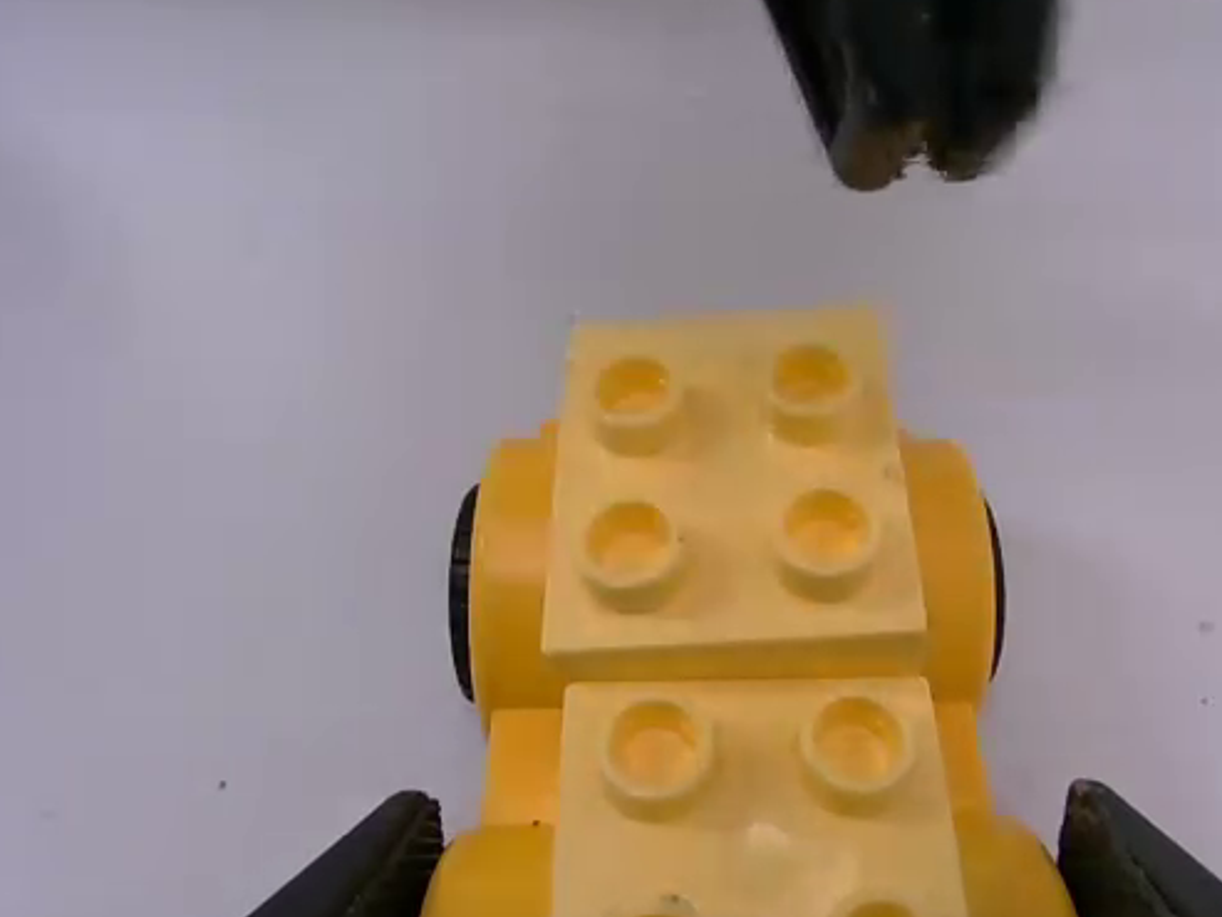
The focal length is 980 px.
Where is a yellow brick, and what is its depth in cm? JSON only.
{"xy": [757, 905], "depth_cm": 7.0}
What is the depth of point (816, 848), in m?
0.073
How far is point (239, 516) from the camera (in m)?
0.139
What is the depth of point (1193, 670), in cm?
13.1
